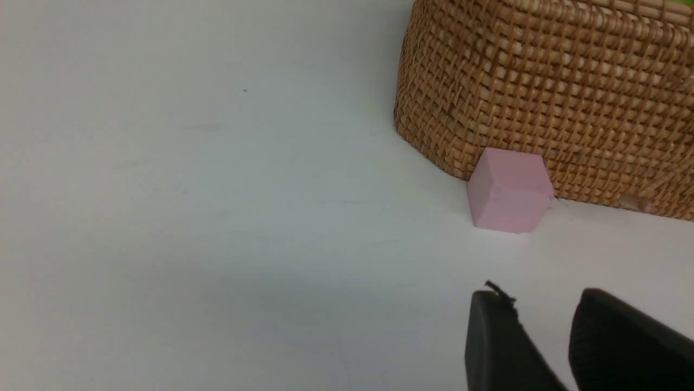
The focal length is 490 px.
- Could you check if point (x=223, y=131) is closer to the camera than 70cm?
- Yes
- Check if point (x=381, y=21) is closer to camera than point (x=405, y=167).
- No
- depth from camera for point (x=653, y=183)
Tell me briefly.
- Approximately 31.9cm.
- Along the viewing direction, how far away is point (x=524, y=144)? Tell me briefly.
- Maybe 30.3cm.
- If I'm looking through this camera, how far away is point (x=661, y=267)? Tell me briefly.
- I'd say 30.3cm.
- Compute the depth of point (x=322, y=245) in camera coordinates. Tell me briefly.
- It's roughly 26.7cm from the lens.
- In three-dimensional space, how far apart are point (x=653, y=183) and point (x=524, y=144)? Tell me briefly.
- Roughly 9.3cm.
